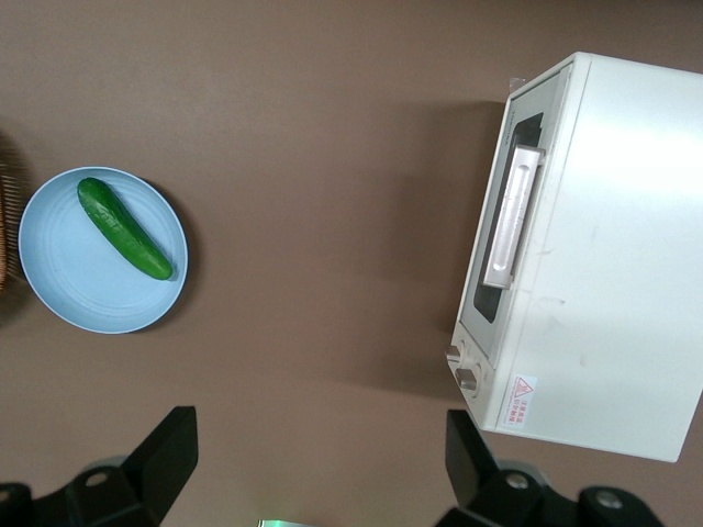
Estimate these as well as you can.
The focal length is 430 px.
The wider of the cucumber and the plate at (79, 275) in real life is the plate.
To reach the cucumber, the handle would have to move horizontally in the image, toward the left.
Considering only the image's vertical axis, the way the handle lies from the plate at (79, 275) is up.
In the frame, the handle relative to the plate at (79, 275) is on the right.
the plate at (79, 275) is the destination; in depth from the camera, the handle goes farther
